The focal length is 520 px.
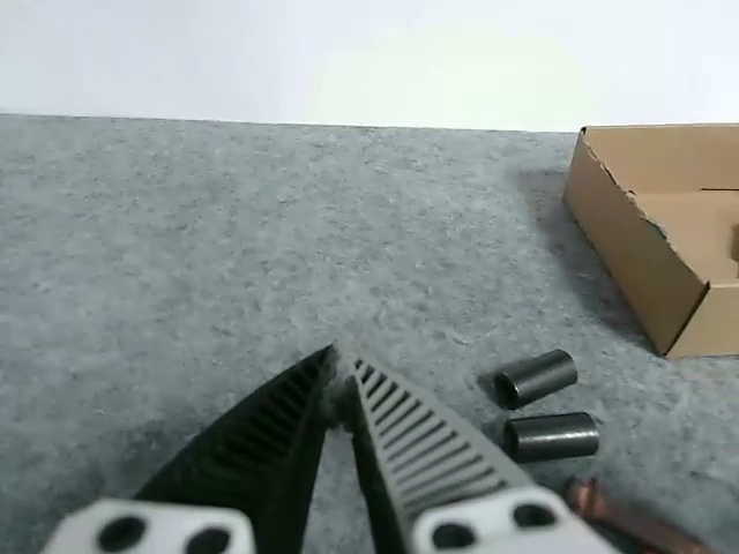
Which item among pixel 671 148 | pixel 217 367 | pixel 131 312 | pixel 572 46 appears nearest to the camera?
pixel 217 367

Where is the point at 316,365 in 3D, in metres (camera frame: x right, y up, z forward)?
(-0.013, -0.021, 0.127)

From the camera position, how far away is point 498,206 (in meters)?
0.358

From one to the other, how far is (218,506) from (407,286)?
8.74 inches

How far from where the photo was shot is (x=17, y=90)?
0.441m

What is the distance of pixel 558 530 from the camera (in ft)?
0.246

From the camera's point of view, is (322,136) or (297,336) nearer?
(297,336)

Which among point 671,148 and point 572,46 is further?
point 572,46

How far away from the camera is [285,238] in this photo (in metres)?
0.328

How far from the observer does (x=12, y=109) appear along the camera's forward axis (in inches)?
17.84

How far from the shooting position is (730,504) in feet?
0.665

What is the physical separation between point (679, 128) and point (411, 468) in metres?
0.338

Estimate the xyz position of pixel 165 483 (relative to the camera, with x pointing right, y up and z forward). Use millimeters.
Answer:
(-33, -34, 85)

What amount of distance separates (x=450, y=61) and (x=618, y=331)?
254 millimetres

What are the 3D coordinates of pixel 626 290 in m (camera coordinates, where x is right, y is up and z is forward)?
(0.142, -0.007, 0.288)

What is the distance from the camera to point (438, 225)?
34.1 cm

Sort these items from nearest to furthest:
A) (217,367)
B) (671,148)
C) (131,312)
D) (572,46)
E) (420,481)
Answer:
(420,481)
(217,367)
(131,312)
(671,148)
(572,46)

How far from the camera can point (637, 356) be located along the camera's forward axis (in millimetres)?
260

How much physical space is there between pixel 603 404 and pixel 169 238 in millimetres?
262

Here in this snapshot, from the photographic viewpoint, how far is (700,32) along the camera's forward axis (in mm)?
393

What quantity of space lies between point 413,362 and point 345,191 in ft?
0.526

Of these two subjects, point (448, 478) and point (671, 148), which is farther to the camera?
point (671, 148)

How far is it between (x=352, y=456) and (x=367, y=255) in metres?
0.134
